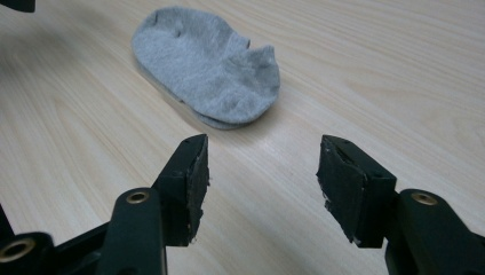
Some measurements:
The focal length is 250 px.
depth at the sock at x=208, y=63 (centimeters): 20.9
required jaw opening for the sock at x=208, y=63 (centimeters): 7.9
